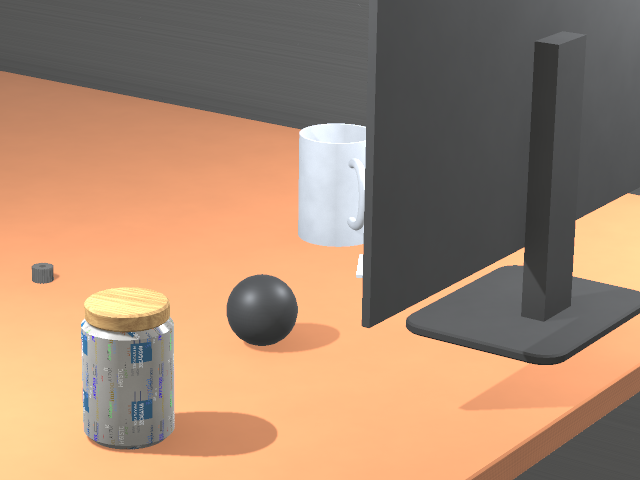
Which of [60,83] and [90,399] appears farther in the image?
[60,83]

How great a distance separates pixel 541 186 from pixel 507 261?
0.812 ft

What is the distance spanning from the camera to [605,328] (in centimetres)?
188.5

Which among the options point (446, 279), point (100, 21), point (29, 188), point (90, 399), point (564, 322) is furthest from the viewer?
point (100, 21)

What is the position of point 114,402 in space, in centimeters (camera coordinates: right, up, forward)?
(-16.6, -13.2, 160.6)

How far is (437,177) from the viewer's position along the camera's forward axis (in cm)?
172.5

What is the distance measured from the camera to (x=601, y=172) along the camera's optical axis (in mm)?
2002

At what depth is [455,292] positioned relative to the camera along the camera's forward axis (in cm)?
197.1

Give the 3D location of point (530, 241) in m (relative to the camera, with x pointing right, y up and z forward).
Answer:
(0.200, -0.001, 1.881)

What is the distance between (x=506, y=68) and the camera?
1792mm

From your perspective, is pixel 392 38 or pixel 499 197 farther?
pixel 499 197

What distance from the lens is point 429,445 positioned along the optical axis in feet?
5.386

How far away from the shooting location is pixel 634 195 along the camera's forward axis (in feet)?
7.653

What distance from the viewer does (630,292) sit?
1.979m

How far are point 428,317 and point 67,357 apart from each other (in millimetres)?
348

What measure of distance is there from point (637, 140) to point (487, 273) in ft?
0.684

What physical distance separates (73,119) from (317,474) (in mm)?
1144
